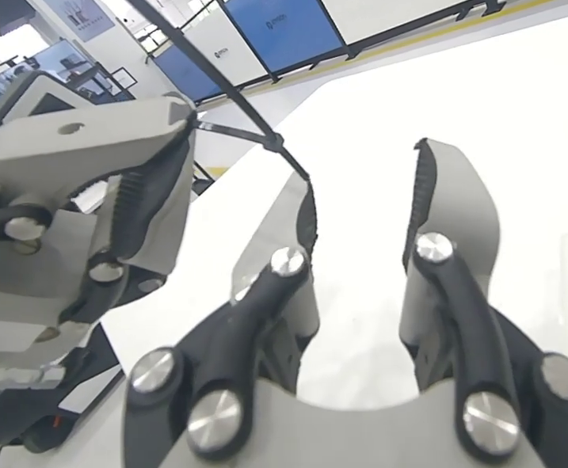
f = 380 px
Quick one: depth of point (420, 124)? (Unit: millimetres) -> Roughly 375 millimetres
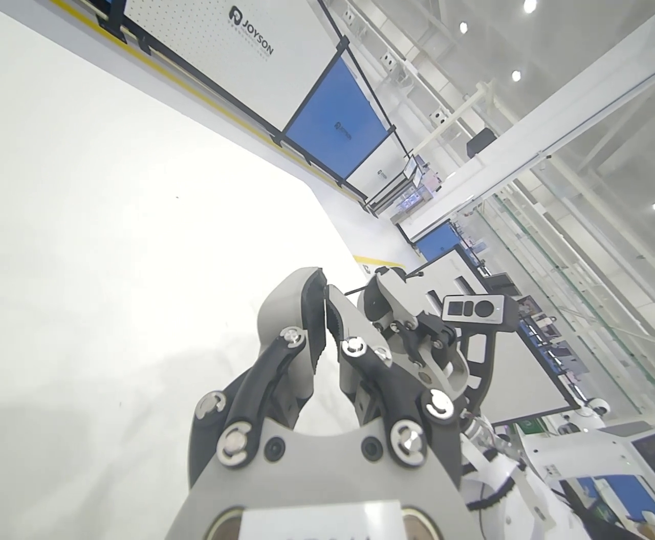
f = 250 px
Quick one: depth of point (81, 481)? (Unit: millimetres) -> Roughly 119 millimetres
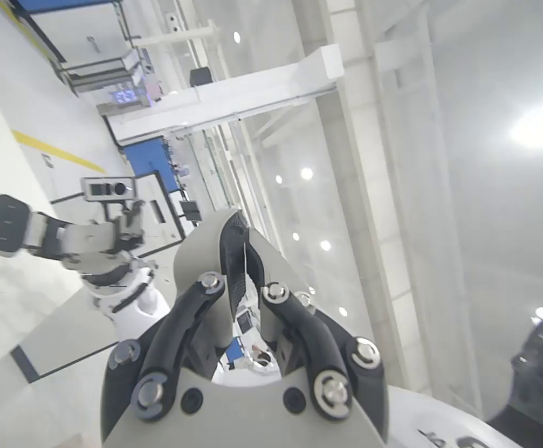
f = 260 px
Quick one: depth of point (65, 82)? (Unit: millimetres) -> Roughly 2611 millimetres
